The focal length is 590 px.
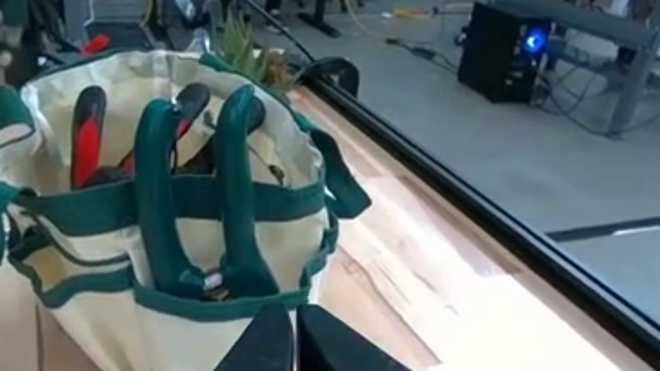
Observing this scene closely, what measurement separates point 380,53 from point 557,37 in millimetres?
1057

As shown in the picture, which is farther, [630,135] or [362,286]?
[630,135]

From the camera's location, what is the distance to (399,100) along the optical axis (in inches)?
127.32

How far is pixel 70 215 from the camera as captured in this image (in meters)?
0.208

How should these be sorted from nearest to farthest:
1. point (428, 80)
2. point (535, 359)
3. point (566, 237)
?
point (535, 359) < point (566, 237) < point (428, 80)

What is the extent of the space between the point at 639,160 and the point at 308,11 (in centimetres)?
241.9

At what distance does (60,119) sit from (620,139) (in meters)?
3.205

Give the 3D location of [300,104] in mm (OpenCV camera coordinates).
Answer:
(-39, -100, 747)

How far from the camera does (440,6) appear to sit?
502.1cm

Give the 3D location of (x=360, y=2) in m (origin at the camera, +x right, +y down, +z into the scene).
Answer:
(0.224, -1.459, 4.927)

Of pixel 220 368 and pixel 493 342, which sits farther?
pixel 493 342

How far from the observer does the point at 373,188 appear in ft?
1.871

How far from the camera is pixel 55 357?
33.6cm

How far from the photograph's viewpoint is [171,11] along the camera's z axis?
3234 mm

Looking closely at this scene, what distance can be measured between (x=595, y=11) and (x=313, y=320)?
3.475m

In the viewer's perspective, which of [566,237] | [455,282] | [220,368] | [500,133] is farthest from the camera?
[500,133]

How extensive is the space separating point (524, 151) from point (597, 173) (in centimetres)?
30.5

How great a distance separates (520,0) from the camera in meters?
3.434

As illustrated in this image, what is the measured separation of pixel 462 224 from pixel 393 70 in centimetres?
324.4

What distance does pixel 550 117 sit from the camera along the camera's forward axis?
3.244 m

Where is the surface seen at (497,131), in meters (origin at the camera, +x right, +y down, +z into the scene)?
(0.785, -0.251, 2.984)

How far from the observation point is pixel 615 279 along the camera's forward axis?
1.993m

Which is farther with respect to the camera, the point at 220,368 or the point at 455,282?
the point at 455,282
